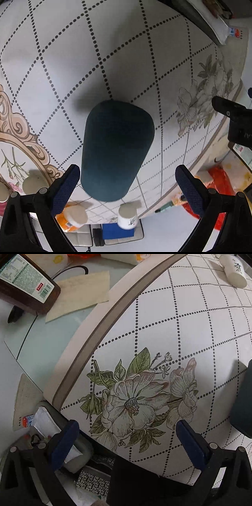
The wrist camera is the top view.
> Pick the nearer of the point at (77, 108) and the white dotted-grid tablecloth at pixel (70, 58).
That's the white dotted-grid tablecloth at pixel (70, 58).
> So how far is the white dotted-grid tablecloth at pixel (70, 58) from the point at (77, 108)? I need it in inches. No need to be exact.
It comes to 2in.
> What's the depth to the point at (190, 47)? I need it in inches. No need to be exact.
Close to 5in.
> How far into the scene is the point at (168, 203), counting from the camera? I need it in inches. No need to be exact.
It's 16in away.
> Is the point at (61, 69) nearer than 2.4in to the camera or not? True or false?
False.
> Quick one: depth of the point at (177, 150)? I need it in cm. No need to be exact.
About 22cm.
